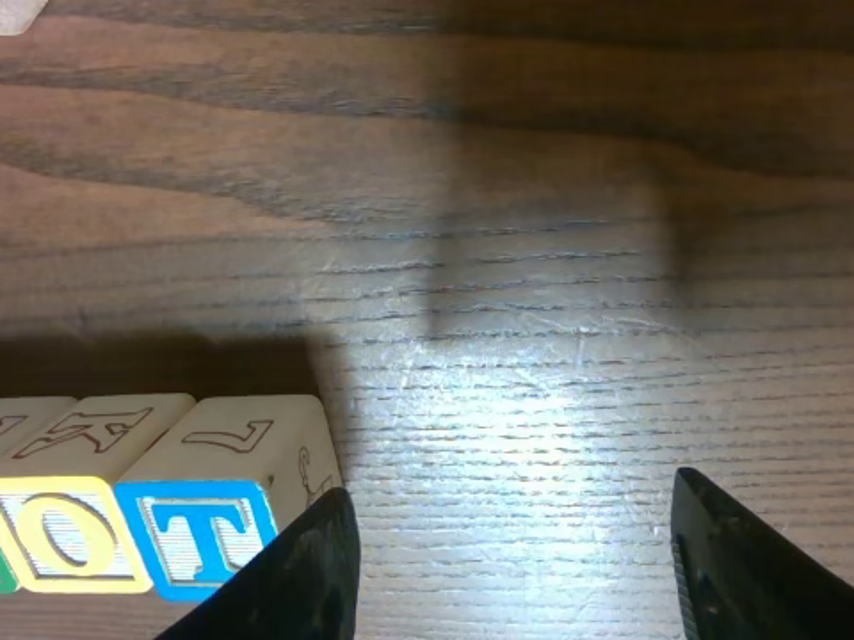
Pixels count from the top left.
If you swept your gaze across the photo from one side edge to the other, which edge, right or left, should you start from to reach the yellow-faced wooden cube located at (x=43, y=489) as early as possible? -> Left.
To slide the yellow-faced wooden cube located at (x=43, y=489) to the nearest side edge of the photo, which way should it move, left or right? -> Left.
